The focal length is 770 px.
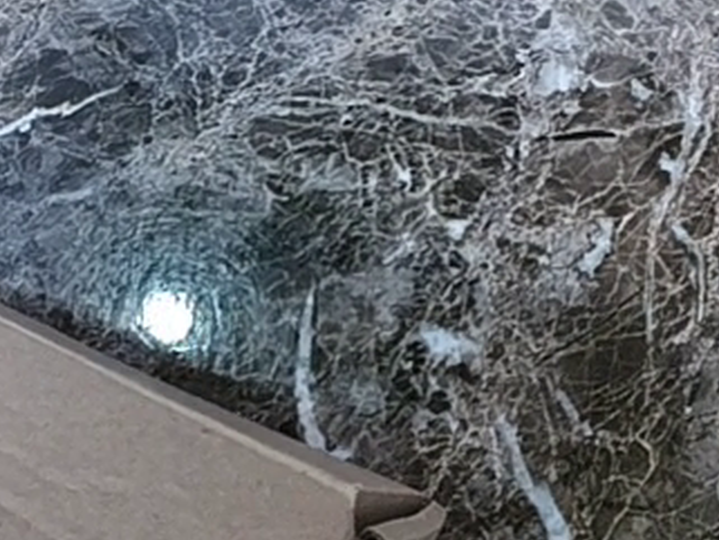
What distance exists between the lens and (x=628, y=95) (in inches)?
7.91

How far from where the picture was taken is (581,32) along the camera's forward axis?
208 mm

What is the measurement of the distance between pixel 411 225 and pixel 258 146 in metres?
0.052

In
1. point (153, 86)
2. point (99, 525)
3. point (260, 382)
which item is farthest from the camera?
point (153, 86)

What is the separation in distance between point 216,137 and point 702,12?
5.89 inches

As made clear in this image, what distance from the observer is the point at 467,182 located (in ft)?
0.673

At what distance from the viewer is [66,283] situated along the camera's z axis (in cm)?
22.4

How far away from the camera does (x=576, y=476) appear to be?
0.596 ft

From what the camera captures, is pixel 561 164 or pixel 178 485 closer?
pixel 178 485

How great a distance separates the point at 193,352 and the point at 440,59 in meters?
0.109

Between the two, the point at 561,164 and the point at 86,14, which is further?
the point at 86,14

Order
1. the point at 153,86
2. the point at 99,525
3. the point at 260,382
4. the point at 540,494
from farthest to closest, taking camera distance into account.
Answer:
the point at 153,86
the point at 260,382
the point at 540,494
the point at 99,525

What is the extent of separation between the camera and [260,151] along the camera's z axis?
22.0 centimetres

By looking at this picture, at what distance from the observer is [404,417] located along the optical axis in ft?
0.636

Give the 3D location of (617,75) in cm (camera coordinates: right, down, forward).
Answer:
(7.3, -5.4, 20.3)

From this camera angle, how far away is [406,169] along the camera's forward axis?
0.209 metres

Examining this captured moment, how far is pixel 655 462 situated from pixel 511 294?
0.186 feet

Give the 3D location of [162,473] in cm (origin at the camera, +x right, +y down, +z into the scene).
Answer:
(-3.1, 3.2, 11.5)

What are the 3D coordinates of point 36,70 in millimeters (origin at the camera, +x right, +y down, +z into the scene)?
(-112, -71, 246)

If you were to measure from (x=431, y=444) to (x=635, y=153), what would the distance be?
0.094m

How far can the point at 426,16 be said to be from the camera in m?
0.219

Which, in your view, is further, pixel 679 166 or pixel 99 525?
pixel 679 166

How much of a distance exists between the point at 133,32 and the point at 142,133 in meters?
0.039
